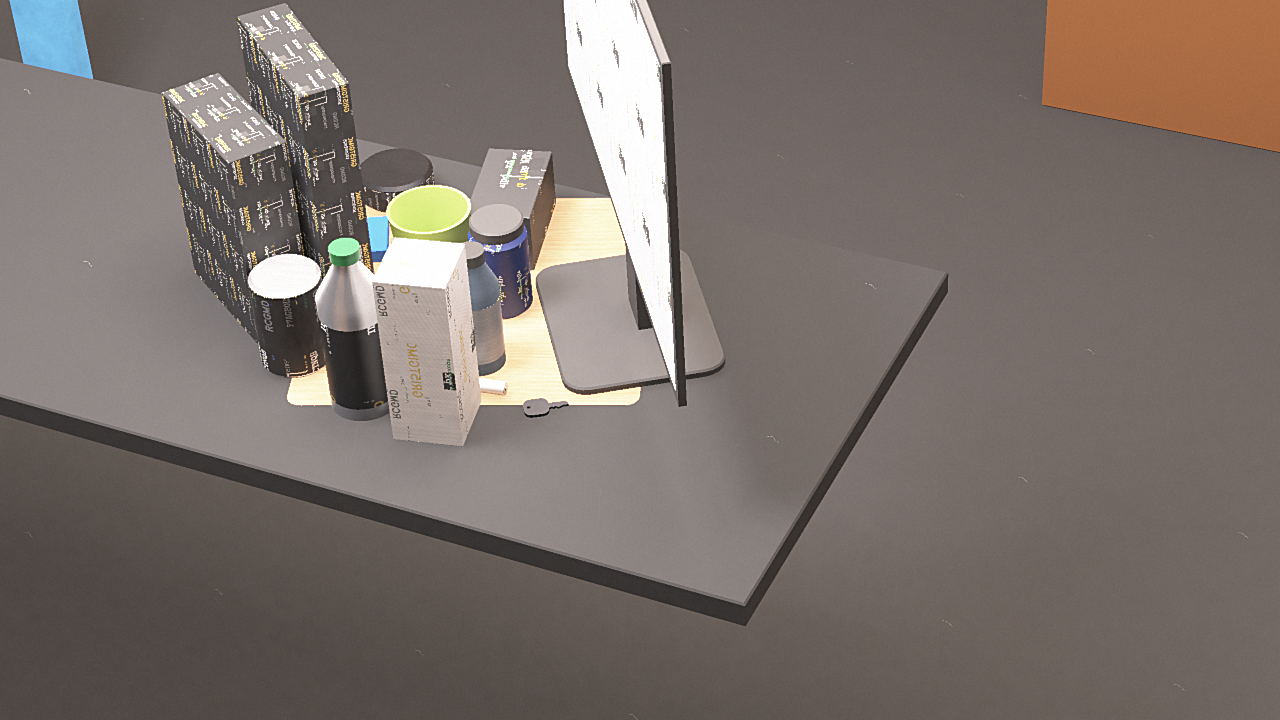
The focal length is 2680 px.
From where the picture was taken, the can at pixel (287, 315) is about 271 centimetres away.
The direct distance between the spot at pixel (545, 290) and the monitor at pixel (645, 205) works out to 37 centimetres.
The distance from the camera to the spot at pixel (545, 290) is 285 centimetres.
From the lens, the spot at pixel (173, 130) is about 279 centimetres away.
